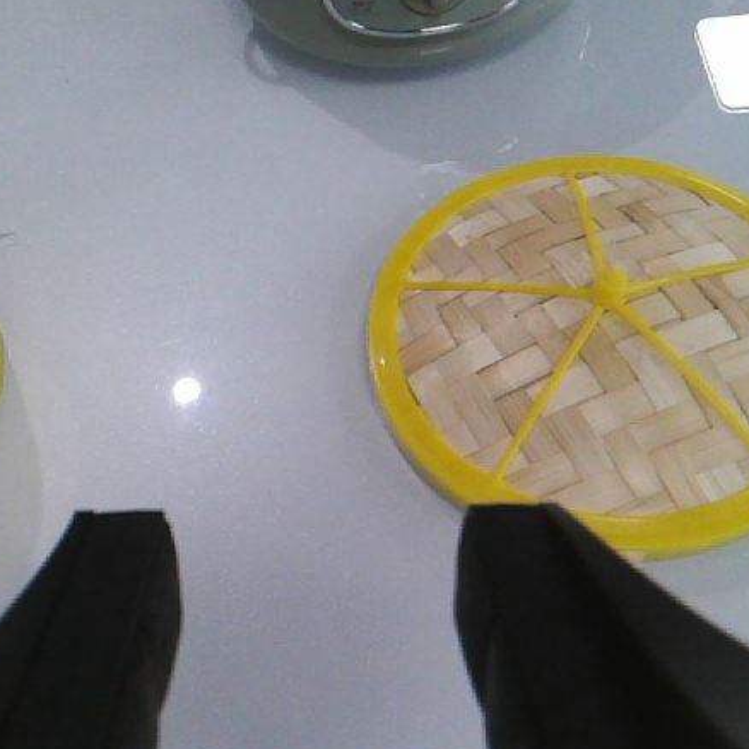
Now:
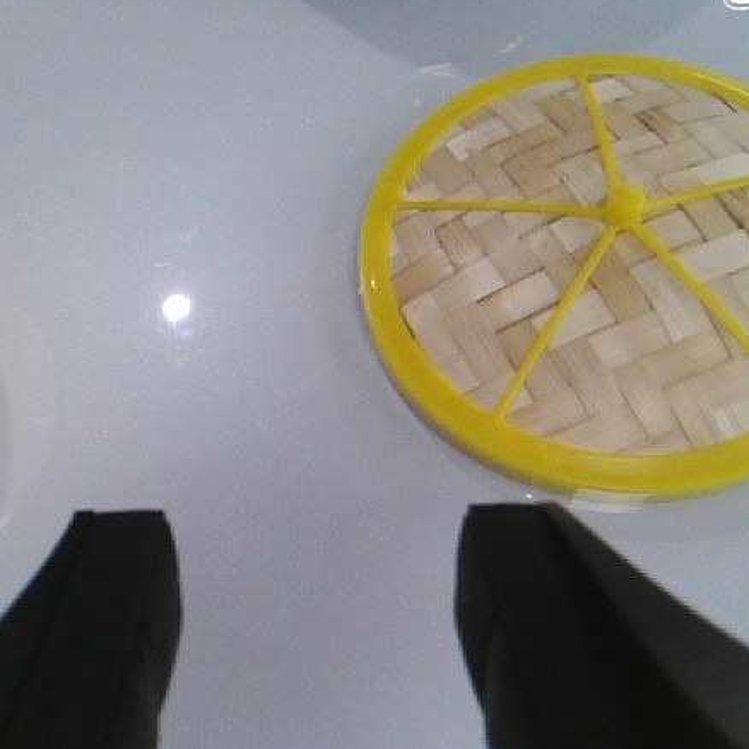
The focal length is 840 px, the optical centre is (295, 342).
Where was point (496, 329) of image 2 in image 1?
[494, 397]
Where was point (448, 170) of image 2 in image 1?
[449, 254]
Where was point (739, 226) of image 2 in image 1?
[715, 307]
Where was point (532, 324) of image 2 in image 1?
[527, 393]
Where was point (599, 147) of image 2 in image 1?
[586, 236]
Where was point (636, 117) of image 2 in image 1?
[620, 209]
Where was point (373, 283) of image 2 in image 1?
[381, 355]
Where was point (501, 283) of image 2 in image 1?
[498, 355]
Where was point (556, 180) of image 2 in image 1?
[547, 264]
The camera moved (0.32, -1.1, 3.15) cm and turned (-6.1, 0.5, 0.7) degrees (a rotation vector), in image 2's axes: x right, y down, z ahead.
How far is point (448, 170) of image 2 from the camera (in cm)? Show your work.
Same point in image 1: (449, 254)
Lens distortion: small
Without the rotation = (449, 254) rotated by (6.1, -0.5, -0.7) degrees = (442, 161)
Shift in y = 161 - 170 = -9 px, too small to triangulate
Estimated depth ≈ 39.2 cm
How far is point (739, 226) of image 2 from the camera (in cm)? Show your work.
Same point in image 1: (715, 307)
Lens distortion: small
Without the rotation = (715, 307) rotated by (6.1, -0.5, -0.7) degrees = (709, 212)
Shift in x = 709 - 739 = -30 px
Pixels from centre = 709 - 295 = 414 px
Depth = (focal length · move right - pixels from centre · move ahead) / shift = (840 · 0.32 - 414 · 3.15) / (-30) = (268.8 - 1304.1) / (-30) = -1035.3 / (-30) = 34.5 cm
